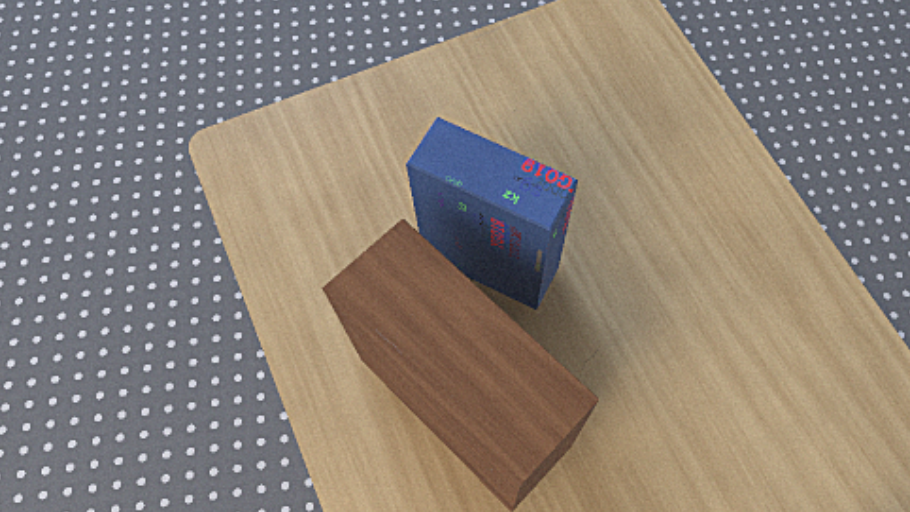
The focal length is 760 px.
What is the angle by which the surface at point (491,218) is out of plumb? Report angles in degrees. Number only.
0

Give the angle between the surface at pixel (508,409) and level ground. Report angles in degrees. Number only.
0

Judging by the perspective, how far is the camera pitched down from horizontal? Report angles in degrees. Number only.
66

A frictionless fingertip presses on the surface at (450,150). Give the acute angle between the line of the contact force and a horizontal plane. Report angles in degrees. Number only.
90

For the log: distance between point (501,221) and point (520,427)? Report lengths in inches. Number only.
3.1

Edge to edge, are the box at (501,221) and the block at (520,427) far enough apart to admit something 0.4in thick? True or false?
True

